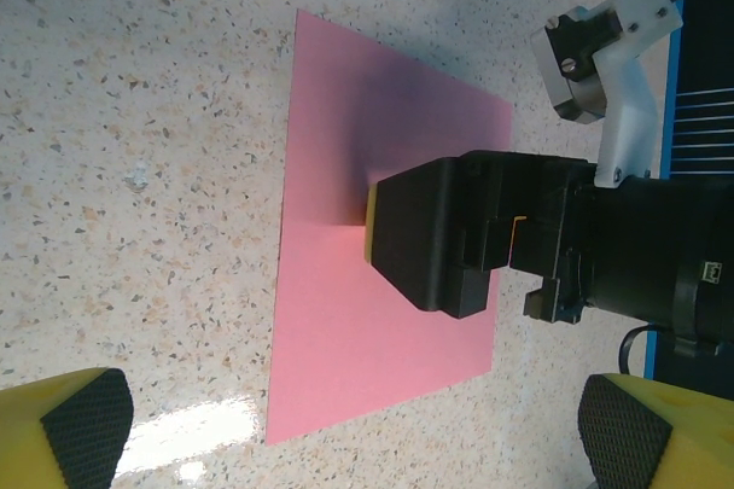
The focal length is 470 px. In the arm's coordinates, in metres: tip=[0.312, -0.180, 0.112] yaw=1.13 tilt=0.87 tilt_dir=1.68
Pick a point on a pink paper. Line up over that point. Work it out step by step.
Pink paper: at (373, 112)
Spot straight below the gripper: (151, 305)
Gap right in the image ~ 0.112 m
Gap up in the image ~ 0.079 m
Image right, in the arm's axes = (cos(yaw), sin(yaw)) = (cos(1.13), sin(1.13)) = (0.427, 0.904)
Image up, in the arm's axes = (-sin(yaw), cos(yaw)) = (-0.904, 0.427)
Move = gap right * image right + gap up * image up = 0.112 * (0.427, 0.904) + 0.079 * (-0.904, 0.427) = (-0.024, 0.135) m
New position = tip + move = (0.312, -0.180) + (-0.024, 0.135) = (0.288, -0.045) m
Distance to move = sqrt((-0.024)**2 + 0.135**2) = 0.137 m
Lined up to begin with (within 0.02 m)? 0.137 >= 0.02, so no
